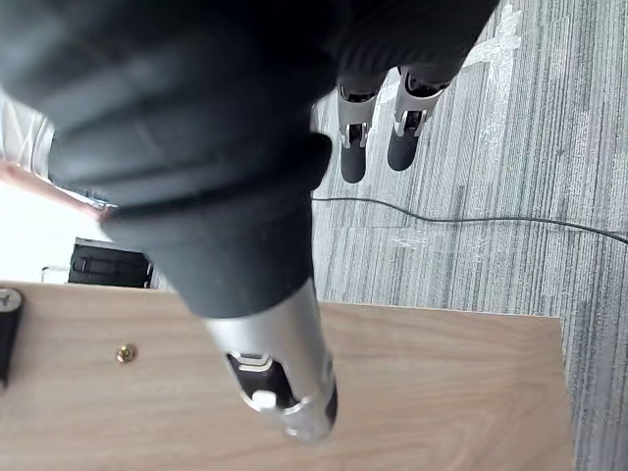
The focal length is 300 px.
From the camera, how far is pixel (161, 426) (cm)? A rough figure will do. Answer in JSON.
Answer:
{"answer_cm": 14}
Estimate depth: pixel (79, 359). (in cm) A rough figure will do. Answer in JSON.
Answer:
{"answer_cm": 12}
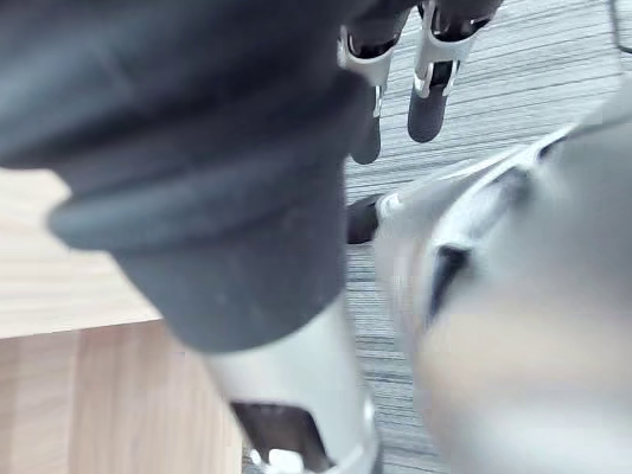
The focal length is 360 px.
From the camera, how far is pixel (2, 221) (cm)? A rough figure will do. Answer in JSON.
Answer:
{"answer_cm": 30}
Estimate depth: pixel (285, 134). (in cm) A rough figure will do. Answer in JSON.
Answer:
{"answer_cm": 4}
